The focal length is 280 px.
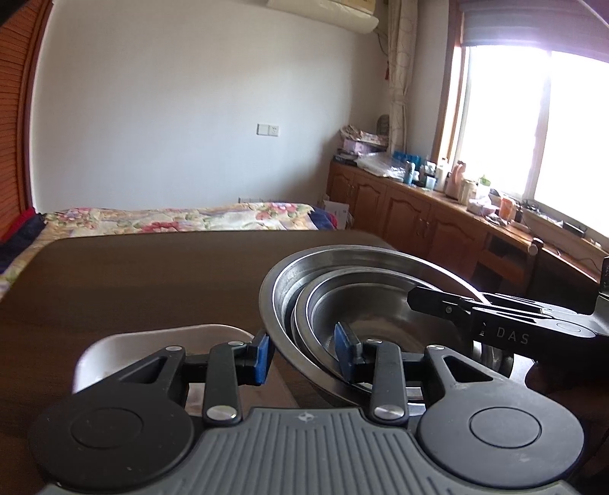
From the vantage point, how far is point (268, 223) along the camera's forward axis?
4.340 feet

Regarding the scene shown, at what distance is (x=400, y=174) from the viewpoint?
1749mm

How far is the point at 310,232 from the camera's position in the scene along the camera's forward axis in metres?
0.566

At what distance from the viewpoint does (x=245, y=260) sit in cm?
41.7

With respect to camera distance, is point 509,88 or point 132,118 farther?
point 132,118

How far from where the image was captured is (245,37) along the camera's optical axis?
1545mm

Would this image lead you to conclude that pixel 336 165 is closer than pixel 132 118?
No

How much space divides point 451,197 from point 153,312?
1706mm

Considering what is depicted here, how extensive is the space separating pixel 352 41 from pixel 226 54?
105.8 cm

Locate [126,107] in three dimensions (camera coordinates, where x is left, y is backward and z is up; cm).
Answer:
(127.9, -146.1, 112.1)

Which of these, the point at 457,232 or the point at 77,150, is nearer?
the point at 457,232

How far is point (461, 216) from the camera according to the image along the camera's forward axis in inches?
49.27

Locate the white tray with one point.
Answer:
[160, 342]

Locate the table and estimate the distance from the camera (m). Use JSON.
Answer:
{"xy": [152, 274], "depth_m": 0.340}

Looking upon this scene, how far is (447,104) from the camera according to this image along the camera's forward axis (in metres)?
1.572

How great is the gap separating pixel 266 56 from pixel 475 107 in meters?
1.553

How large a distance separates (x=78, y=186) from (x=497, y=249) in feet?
8.796

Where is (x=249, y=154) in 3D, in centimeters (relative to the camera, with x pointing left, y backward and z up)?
(44.5, -202.5, 85.5)

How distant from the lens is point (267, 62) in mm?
1712
